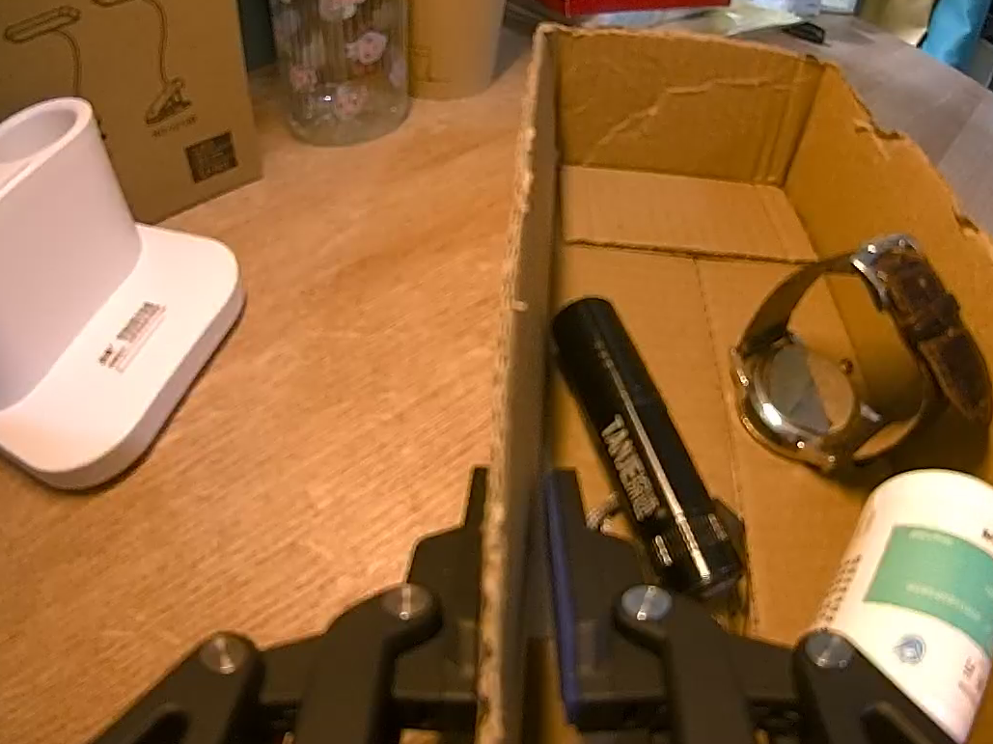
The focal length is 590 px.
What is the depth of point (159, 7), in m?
0.163
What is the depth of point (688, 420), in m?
0.162
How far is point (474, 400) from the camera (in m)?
0.168
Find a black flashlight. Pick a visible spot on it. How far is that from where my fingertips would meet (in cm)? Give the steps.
Where the fingertips would meet: pixel (514, 494), depth ≈ 13.1 cm
Black flashlight: pixel (643, 442), depth ≈ 13.4 cm
Forward = object depth - fingertip depth = 13.4 - 13.1 = 0.3 cm
Right of the fingertips ≈ 3.0 cm
Down from the fingertips ≈ -1.1 cm
Total distance = sqrt(forward^2 + right^2 + down^2) = sqrt(0.3^2 + 3.0^2 + (-1.1)^2) = 3.2 cm
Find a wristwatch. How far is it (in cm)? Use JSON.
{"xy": [850, 365], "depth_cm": 17.4}
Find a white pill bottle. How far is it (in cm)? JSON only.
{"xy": [932, 596], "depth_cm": 7.9}
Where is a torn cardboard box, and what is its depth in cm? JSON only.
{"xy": [715, 172], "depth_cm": 24.2}
